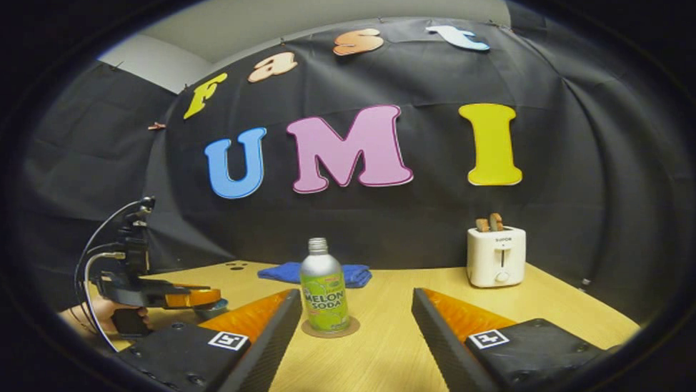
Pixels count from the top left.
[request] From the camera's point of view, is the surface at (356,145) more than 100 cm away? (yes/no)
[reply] no
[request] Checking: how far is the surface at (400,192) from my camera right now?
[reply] Around 60.6 cm.
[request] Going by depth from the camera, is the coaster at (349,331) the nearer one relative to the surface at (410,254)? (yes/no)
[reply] yes
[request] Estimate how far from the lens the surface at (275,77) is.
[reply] It's roughly 68.4 cm from the lens.
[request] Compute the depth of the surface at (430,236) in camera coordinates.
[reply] It's 59.3 cm away.
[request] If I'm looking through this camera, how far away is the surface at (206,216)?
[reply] Around 74.6 cm.
